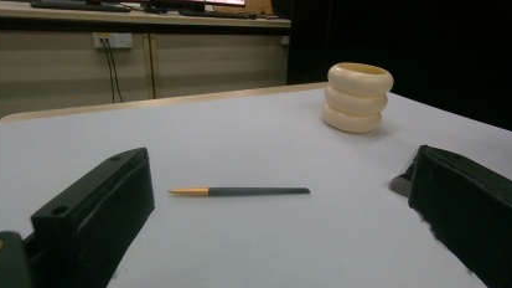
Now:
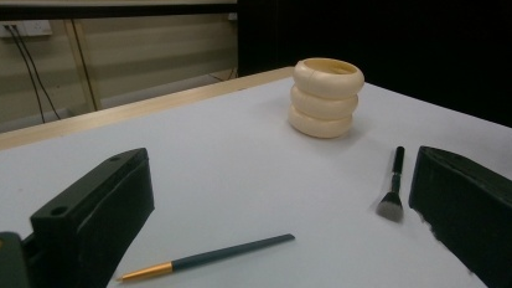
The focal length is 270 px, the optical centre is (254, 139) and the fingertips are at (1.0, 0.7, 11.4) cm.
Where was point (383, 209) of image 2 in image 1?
[395, 184]
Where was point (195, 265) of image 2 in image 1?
[225, 195]
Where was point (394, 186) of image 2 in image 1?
[410, 170]
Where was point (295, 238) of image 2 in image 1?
[310, 193]
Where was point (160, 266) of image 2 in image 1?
[200, 189]
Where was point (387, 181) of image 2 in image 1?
[405, 169]
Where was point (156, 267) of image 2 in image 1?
[198, 189]
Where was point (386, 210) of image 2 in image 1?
[397, 184]
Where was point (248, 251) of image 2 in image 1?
[269, 194]
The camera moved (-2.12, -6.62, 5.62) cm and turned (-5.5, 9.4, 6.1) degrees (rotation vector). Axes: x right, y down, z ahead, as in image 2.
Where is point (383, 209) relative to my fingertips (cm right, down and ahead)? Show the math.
In image 1: (395, 184)
Lens distortion: small
Without the rotation = (395, 184) rotated by (5.5, -9.4, -6.1) degrees = (344, 144)
Disparity in y = 144 - 209 = -65 px
Pixels from centre = 144 - 139 = 5 px
Depth = (focal length * move down - pixels from centre * move ahead) / disparity = (270 * (-6.62) - 5 * 5.62) / (-65) = (-1787.4 - 28.1) / (-65) = -1815.5 / (-65) = 27.9 cm
Right of the camera = (x - centre x) * depth / focal length = (383 - 254) * 27.9 / 270 = 13.3 cm
Down from the camera = (y - centre y) * depth / focal length = (209 - 139) * 27.9 / 270 = 7.2 cm
From the fingertips = (right, down, depth) - fingertips = (13.3, 7.2, 27.9) - (1.0, 0.7, 11.4) = (12.3, 6.5, 16.5) cm
If I closed now, would that point be between the fingertips? no
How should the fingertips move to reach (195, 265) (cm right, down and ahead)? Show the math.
In image 1: (225, 195)
Lens distortion: small
Without the rotation = (225, 195) rotated by (5.5, -9.4, -6.1) degrees = (185, 175)
Disparity in y = 175 - 265 = -90 px
Pixels from centre = 175 - 139 = 36 px
Depth = (focal length * move down - pixels from centre * move ahead) / disparity = (270 * (-6.62) - 36 * 5.62) / (-90) = (-1787.4 - 202.32) / (-90) = -1989.72 / (-90) = 22.1 cm
Right of the camera = (x - centre x) * depth / focal length = (195 - 254) * 22.1 / 270 = -4.8 cm
Down from the camera = (y - centre y) * depth / focal length = (265 - 139) * 22.1 / 270 = 10.3 cm
From the fingertips = (right, down, depth) - fingertips = (-4.8, 10.3, 22.1) - (1.0, 0.7, 11.4) = (-5.8, 9.6, 10.7) cm
If I closed now, would that point be between the fingertips? no
